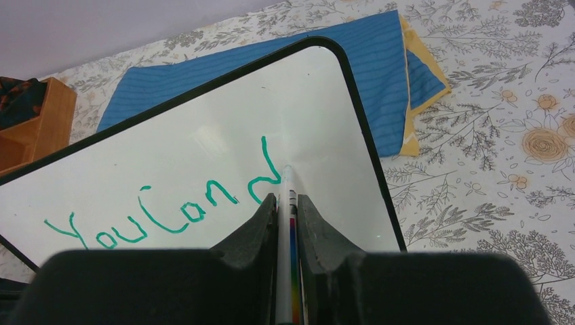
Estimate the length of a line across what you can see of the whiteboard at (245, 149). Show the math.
Real size: about 22.8 cm
Edge pixels: (47, 157), (372, 144)
Apparent size = sqrt((372 - 47)^2 + (157 - 144)^2) = 325 px
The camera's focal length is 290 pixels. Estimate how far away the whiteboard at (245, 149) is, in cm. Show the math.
Distance from the camera = focal length * real size / apparent size = 290 * 22.8 / 325 = 20.3 cm
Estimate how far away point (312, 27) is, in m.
0.466
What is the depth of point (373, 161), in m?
0.210
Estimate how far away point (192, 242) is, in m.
0.240
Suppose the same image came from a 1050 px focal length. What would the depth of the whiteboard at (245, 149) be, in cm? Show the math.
Distance from the camera = focal length * real size / apparent size = 1050 * 22.8 / 325 = 73.7 cm
